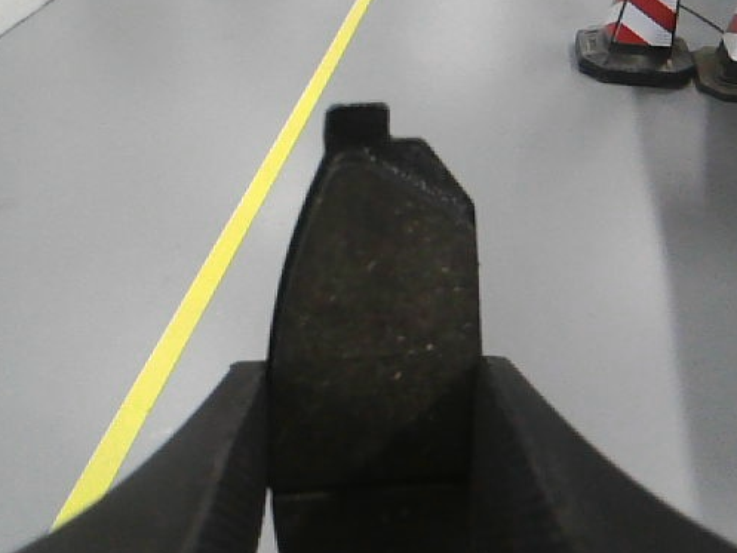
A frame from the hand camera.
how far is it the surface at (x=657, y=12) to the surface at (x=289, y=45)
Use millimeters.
1216
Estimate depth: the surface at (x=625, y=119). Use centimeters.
220.1
